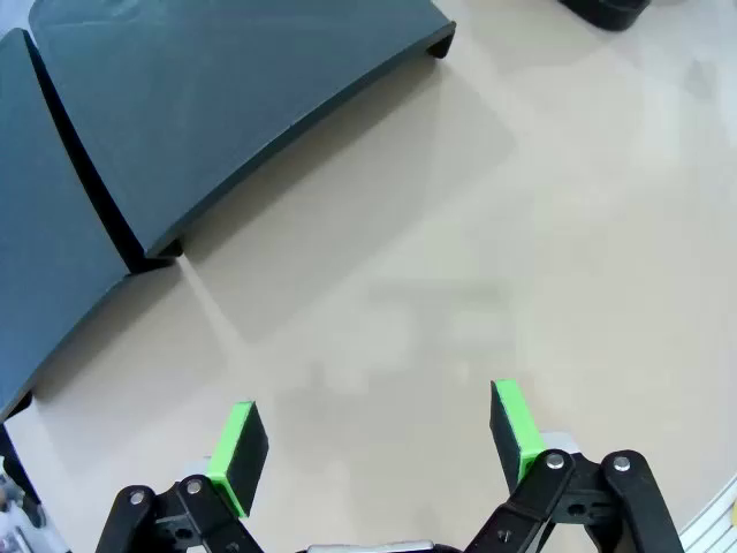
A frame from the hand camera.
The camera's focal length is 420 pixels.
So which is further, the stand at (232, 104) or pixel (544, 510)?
stand at (232, 104)
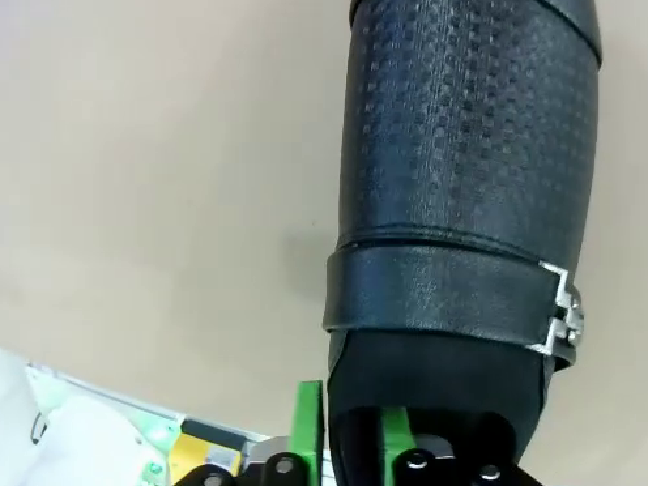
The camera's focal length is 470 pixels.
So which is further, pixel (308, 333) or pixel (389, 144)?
pixel (308, 333)
